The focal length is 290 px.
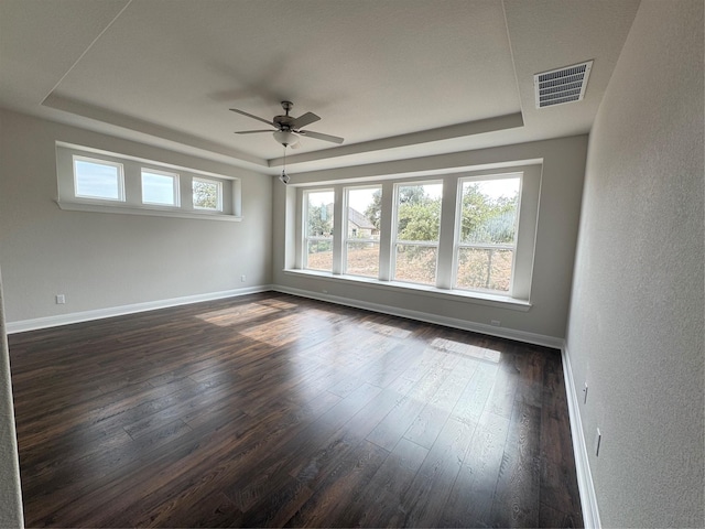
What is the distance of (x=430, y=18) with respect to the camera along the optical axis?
1.90m

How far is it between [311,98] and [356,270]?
3.45m

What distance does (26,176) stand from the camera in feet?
11.5

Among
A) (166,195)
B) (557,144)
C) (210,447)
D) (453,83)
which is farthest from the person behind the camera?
(166,195)

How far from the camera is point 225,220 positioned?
5793 mm

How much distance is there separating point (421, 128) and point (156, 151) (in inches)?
156

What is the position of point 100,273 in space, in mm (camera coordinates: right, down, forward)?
(-3640, 135, 4258)

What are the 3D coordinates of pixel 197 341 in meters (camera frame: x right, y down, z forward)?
(-1.88, 0.93, 3.57)

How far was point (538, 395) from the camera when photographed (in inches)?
101

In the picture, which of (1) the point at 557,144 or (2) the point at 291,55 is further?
(1) the point at 557,144

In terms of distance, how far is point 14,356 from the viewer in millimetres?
2975

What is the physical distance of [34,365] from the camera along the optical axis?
281 cm

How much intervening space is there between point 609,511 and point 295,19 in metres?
3.07

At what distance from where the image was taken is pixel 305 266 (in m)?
6.72

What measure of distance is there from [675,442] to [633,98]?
1.58 meters

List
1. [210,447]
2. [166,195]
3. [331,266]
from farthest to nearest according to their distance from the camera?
[331,266]
[166,195]
[210,447]

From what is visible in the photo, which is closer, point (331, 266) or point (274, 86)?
point (274, 86)

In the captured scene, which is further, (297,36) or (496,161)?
(496,161)

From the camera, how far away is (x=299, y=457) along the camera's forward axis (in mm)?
1792

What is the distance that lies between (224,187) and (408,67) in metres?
4.61

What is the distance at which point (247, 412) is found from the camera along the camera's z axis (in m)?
2.21

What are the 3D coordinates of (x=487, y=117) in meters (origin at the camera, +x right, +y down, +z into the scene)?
(1.55, -1.69, 3.39)

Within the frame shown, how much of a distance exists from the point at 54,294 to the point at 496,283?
6.08 m
